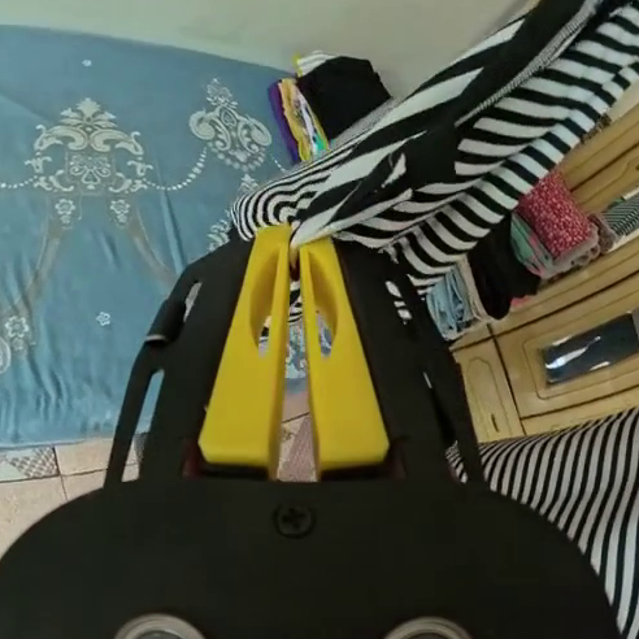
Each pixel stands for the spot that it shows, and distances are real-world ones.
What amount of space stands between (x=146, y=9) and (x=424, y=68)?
980 millimetres

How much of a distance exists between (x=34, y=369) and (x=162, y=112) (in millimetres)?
571

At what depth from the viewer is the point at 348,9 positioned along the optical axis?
0.763 m

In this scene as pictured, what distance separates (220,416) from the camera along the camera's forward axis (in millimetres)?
71

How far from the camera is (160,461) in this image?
0.207 ft

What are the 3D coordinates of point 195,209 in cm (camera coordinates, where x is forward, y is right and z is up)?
(63.8, -23.5, 20.2)

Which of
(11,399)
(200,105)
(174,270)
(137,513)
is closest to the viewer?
(137,513)

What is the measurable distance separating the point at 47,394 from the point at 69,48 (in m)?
0.724

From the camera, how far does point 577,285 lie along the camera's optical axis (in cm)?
99.8

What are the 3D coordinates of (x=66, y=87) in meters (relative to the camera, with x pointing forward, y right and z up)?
(0.520, -0.516, 0.445)

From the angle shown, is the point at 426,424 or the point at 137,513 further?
the point at 426,424

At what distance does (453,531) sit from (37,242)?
2.074ft

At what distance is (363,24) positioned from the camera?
32.63 inches

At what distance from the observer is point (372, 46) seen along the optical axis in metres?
0.926

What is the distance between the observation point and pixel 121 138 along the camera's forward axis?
0.579 metres

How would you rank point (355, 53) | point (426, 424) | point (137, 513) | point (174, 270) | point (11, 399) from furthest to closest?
point (355, 53), point (174, 270), point (11, 399), point (426, 424), point (137, 513)

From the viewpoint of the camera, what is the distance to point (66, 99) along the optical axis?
51.8cm

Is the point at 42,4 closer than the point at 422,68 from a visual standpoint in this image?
Yes

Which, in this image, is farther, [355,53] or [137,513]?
[355,53]

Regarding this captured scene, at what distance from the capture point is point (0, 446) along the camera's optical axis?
38.4cm

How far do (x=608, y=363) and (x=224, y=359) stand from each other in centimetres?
127.5

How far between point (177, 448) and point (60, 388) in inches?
20.25

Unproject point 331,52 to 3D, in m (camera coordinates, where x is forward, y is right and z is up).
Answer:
(0.912, 0.050, 0.805)
